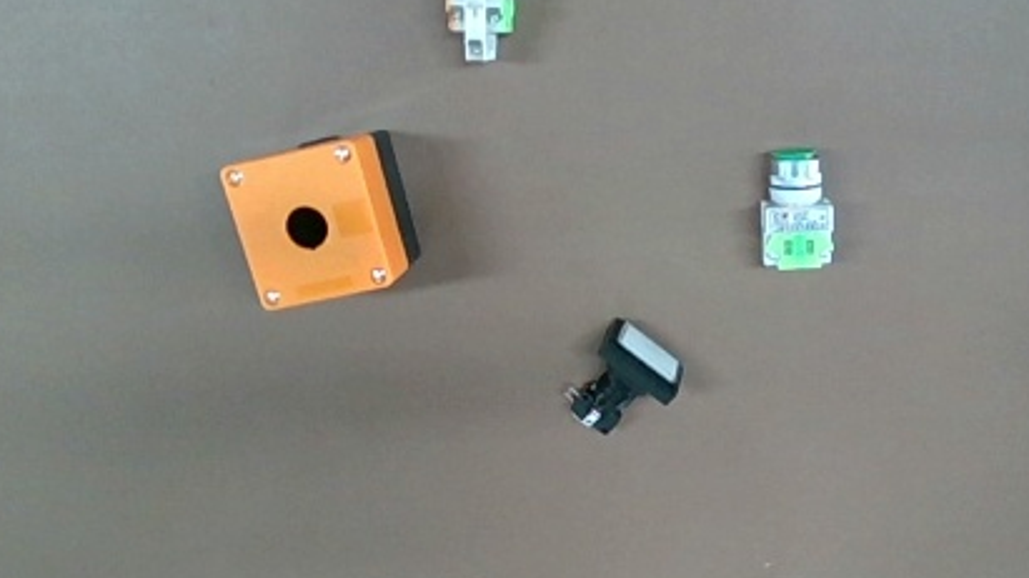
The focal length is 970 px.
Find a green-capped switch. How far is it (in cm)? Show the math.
Position in the image: (799, 218)
Edges: (796, 148), (796, 268)
Apparent size = 268 − 148 = 120 px
Real size ≈ 6.5 cm
Distance from the camera = focal length × real size / apparent size = 970 × 6.5 / 120 = 52.5 cm
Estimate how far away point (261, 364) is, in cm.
57.8
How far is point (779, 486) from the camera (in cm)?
59.5
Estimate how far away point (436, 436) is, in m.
0.589
